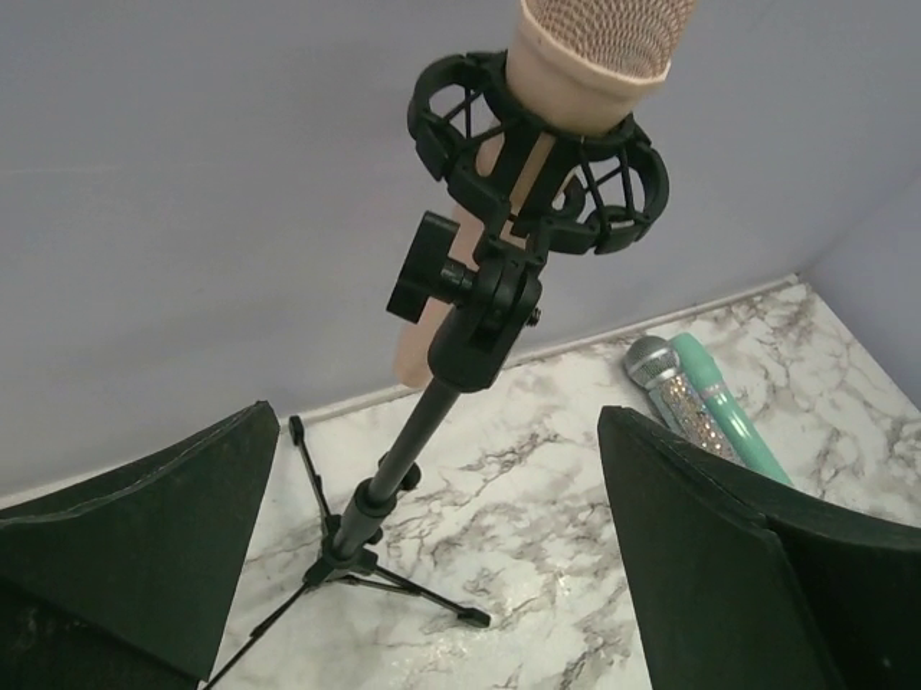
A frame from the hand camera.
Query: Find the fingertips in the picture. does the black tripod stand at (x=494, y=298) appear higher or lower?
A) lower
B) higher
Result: B
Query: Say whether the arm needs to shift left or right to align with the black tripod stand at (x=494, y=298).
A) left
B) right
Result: B
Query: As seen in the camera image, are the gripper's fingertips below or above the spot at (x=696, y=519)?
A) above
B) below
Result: A
